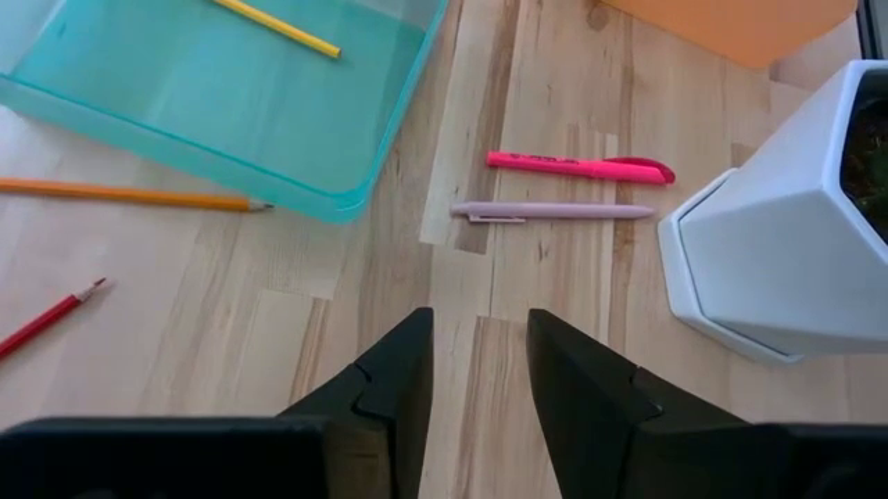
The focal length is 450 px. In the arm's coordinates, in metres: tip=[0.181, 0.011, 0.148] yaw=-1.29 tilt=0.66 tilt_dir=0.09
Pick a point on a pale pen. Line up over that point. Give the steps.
Pale pen: at (551, 212)
Spot straight below the gripper: (424, 366)
Offset right in the image ≈ 0.084 m
Offset up in the image ≈ 0.102 m
Image right, in the arm's axes = (cos(yaw), sin(yaw)) = (cos(-1.29), sin(-1.29)) = (0.277, -0.961)
Image up, in the arm's axes = (-sin(yaw), cos(yaw)) = (0.961, 0.277)
Move = offset right × image right + offset up × image up = 0.084 × (0.277, -0.961) + 0.102 × (0.961, 0.277) = (0.121, -0.052) m
Target = tip + move = (0.181, 0.011) + (0.121, -0.052) = (0.302, -0.041) m
Length of the move = √(0.121² + (-0.052)²) = 0.132 m
Lined up already (within 0.02 m)? 0.132 ≥ 0.02, so no
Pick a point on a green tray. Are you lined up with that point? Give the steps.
Green tray: at (237, 111)
Spot straight below the gripper: (424, 366)
Offset right in the image ≈ -0.126 m
Offset up in the image ≈ 0.162 m
Image right, in the arm's axes = (cos(yaw), sin(yaw)) = (cos(-1.29), sin(-1.29)) = (0.277, -0.961)
Image up, in the arm's axes = (-sin(yaw), cos(yaw)) = (0.961, 0.277)
Move = offset right × image right + offset up × image up = -0.126 × (0.277, -0.961) + 0.162 × (0.961, 0.277) = (0.121, 0.166) m
Target = tip + move = (0.181, 0.011) + (0.121, 0.166) = (0.302, 0.177) m
Length of the move = √(0.121² + 0.166²) = 0.205 m
Lined up (within 0.02 m)? 0.205 ≥ 0.02, so no
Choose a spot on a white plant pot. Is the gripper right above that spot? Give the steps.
White plant pot: at (777, 264)
Spot straight below the gripper: (424, 366)
Offset right in the image ≈ 0.161 m
Offset up in the image ≈ 0.043 m
Image right, in the arm's axes = (cos(yaw), sin(yaw)) = (cos(-1.29), sin(-1.29)) = (0.277, -0.961)
Image up, in the arm's axes = (-sin(yaw), cos(yaw)) = (0.961, 0.277)
Move = offset right × image right + offset up × image up = 0.161 × (0.277, -0.961) + 0.043 × (0.961, 0.277) = (0.086, -0.143) m
Target = tip + move = (0.181, 0.011) + (0.086, -0.143) = (0.267, -0.132) m
Length of the move = √(0.086² + (-0.143)²) = 0.167 m
Lined up (within 0.02 m)? 0.167 ≥ 0.02, so no
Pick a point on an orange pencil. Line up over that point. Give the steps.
Orange pencil: at (132, 196)
Spot straight below the gripper: (424, 366)
Offset right in the image ≈ -0.179 m
Offset up in the image ≈ 0.098 m
Image right, in the arm's axes = (cos(yaw), sin(yaw)) = (cos(-1.29), sin(-1.29)) = (0.277, -0.961)
Image up, in the arm's axes = (-sin(yaw), cos(yaw)) = (0.961, 0.277)
Move = offset right × image right + offset up × image up = -0.179 × (0.277, -0.961) + 0.098 × (0.961, 0.277) = (0.045, 0.199) m
Target = tip + move = (0.181, 0.011) + (0.045, 0.199) = (0.226, 0.210) m
Length of the move = √(0.045² + 0.199²) = 0.204 m
Lined up already (within 0.02 m)? 0.204 ≥ 0.02, so no
